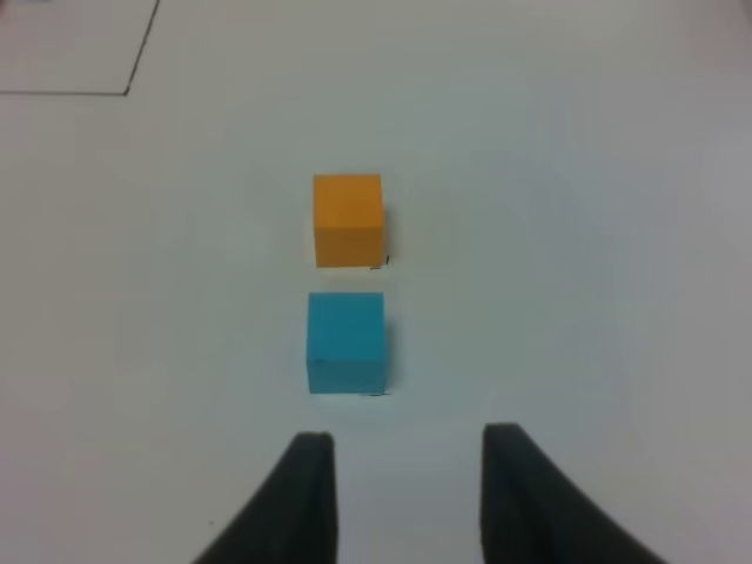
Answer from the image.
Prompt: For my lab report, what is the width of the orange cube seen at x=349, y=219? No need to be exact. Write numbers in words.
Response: Four centimetres

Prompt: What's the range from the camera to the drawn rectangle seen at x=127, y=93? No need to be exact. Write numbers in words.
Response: Fifty-two centimetres

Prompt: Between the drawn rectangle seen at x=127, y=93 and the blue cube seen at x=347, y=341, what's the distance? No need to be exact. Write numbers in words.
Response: Twenty-eight centimetres

